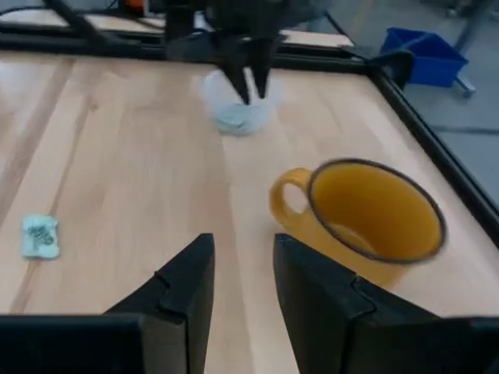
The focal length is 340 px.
Input: What is the lateral distance, with direction, from the gripper tips to the green-and-white Stevia sachet at pixel (40, 247) (mm)?
Output: 170 mm to the left
Input: Check whether the amber mug lies right of the TCP. True or false?
Output: True
Input: depth of the amber mug
[mm]
Output: About 336 mm
Input: The green-and-white Stevia sachet at pixel (40, 247): how far in front of the fingers, along the direction the hand points (mm)?
Output: About 176 mm
